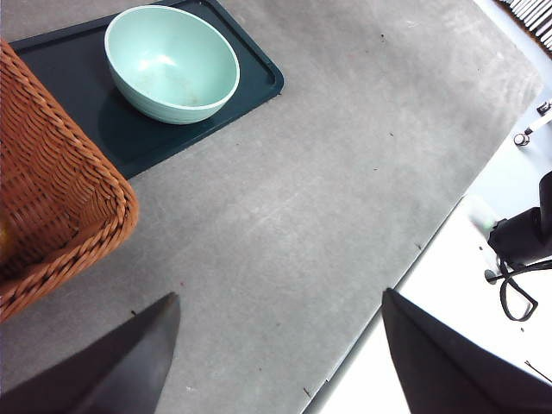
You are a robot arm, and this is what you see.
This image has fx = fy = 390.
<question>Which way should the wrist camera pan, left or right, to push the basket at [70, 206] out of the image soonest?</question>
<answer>right</answer>
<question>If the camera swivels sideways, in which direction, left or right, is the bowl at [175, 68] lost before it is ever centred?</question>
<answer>right</answer>
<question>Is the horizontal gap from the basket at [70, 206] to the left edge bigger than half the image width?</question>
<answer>no</answer>
